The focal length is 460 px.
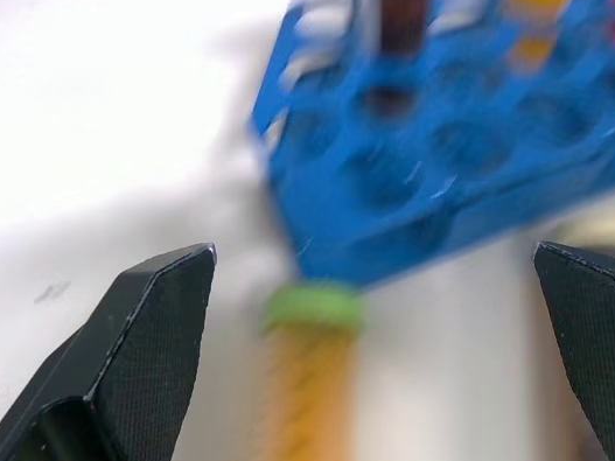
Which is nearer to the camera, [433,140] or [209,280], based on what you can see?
[209,280]

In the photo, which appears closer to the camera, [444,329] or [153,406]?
[153,406]

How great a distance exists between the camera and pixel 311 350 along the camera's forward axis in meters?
0.15

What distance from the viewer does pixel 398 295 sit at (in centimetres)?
18.4

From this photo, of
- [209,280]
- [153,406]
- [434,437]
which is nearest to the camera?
[153,406]

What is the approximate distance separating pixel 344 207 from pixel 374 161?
23mm

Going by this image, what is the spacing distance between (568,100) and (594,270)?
0.13 meters

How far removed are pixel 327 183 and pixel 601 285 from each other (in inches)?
4.13

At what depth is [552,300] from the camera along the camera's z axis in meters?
0.09

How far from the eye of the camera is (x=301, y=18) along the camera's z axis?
0.712 ft

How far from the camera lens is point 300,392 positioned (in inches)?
5.70

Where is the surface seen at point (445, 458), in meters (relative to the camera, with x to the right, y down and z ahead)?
(0.044, 0.073, 0.147)

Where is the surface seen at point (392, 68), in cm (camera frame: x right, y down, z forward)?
(3.7, -7.0, 19.6)

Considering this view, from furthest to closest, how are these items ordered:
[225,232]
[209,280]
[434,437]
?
[225,232]
[434,437]
[209,280]

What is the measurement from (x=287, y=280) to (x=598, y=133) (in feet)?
0.44

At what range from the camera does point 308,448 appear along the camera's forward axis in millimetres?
136

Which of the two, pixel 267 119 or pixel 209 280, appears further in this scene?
pixel 267 119

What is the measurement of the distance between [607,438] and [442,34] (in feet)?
0.60

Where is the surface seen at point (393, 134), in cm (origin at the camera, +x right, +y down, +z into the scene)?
(3.3, -3.7, 17.6)

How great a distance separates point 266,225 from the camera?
209 mm

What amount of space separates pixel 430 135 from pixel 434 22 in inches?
2.88

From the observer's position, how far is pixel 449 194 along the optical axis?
16.0 centimetres

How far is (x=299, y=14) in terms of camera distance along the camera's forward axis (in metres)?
0.22
